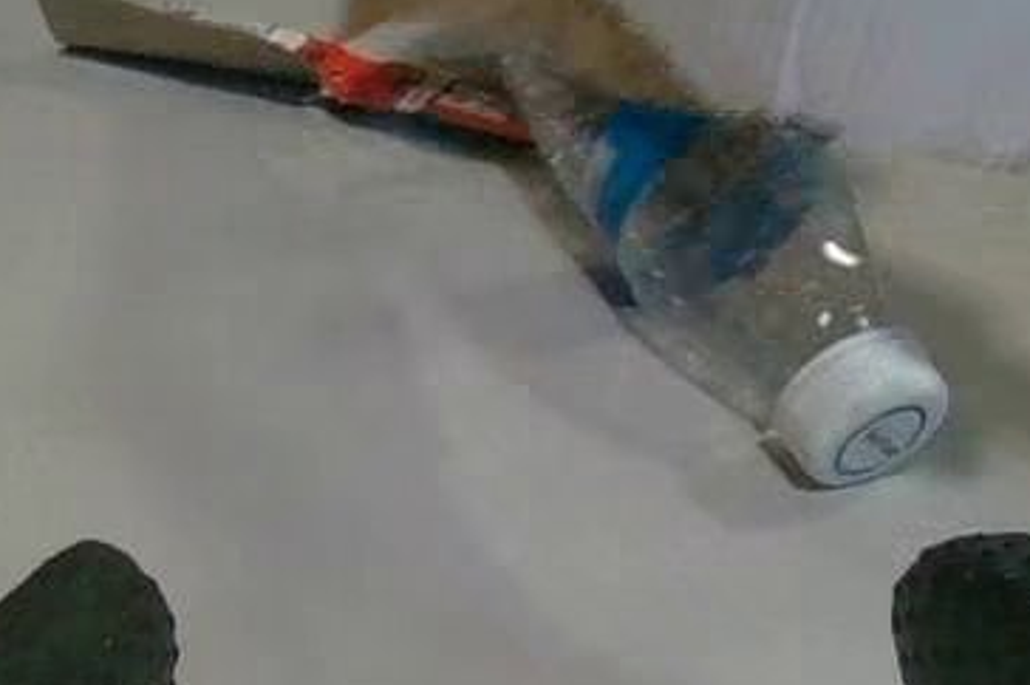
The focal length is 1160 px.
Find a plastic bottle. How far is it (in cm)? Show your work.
Pixel: (725, 210)
Edge pixels: (635, 295), (846, 186)
Span in pixels = √((846 − 635)² + (295 − 186)²) = 237 px
Physical span ≈ 4.7 cm
Distance from the camera = focal length × physical span / span in pixels = 1160 × 4.7 / 237 = 23.0 cm
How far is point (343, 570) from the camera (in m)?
0.20
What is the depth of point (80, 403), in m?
0.23
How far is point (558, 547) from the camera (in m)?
0.21
